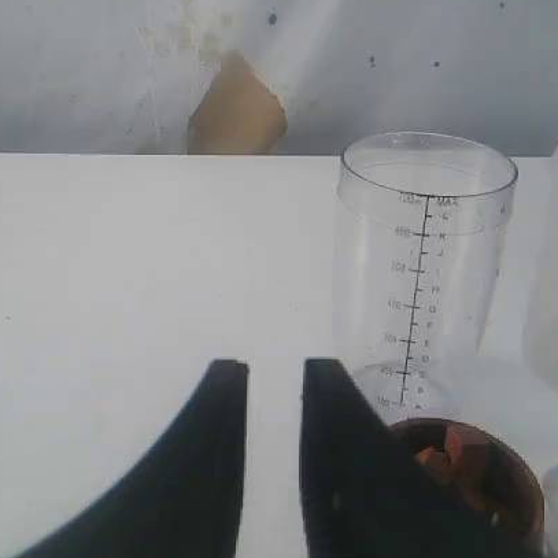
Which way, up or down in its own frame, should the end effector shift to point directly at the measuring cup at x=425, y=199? down
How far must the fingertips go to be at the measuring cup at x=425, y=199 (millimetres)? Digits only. 194
